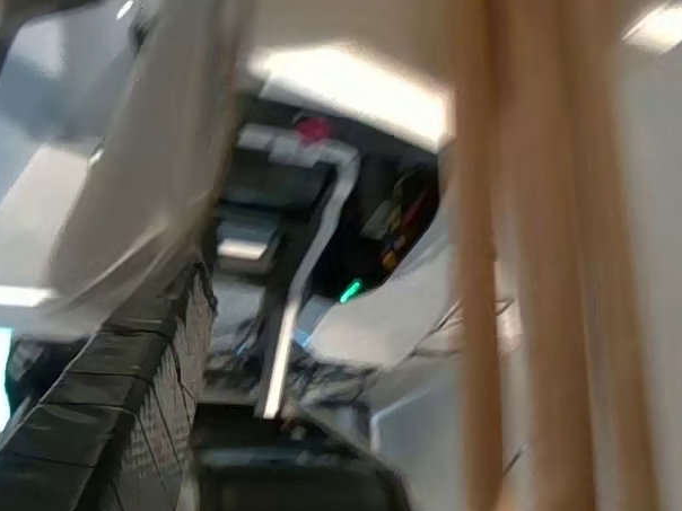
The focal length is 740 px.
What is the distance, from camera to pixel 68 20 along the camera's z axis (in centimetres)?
55.4

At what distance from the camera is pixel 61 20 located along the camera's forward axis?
55.6 centimetres

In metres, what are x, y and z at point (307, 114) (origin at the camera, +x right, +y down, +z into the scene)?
(-0.026, -0.116, 0.624)

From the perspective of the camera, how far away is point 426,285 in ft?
2.871

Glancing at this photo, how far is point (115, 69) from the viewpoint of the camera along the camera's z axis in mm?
570

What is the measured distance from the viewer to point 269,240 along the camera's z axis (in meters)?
0.816

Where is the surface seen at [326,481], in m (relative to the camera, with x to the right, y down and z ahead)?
(-0.010, 0.164, 0.526)

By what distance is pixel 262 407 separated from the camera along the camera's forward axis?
2.737 ft

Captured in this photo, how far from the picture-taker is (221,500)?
494 millimetres

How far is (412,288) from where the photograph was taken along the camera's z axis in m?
0.879

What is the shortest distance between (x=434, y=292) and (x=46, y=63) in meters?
0.484

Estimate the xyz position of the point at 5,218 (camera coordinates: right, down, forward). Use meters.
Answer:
(-0.313, -0.033, 0.736)

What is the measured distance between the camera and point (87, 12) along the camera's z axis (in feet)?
1.783
